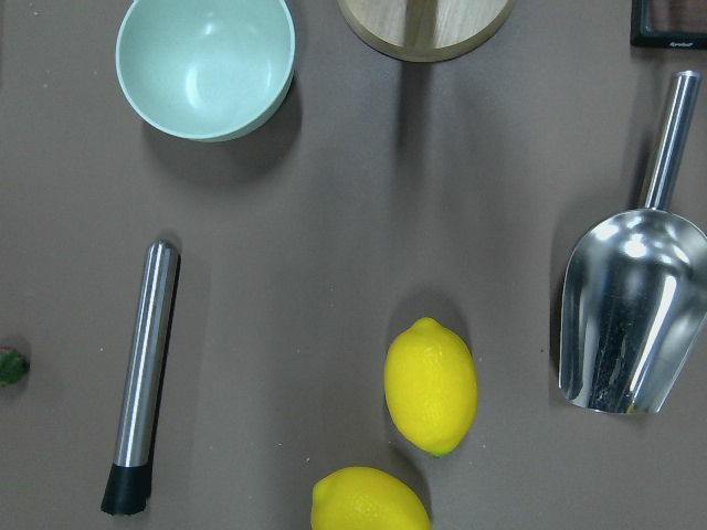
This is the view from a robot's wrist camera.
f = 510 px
Operator: Determine the distance from the surface at [210, 18] to the surface at [307, 20]. (Unit: cm) A rough figure will do. Say it as you would aloud.
Robot: Eight centimetres.
Operator: Along the viewing direction, how far away is the surface at [632, 160]? (Unit: cm) A rough figure will do. Say it as you would aloud.
Robot: Thirty-nine centimetres.
Operator: The surface at [677, 99] and the surface at [135, 56]: which of them is farther from the lens?
Robot: The surface at [135, 56].
Operator: From this vantage point, how far off is the surface at [210, 18]? (Unit: cm) A rough figure will do. Say it as you would aloud.
Robot: Forty-one centimetres.
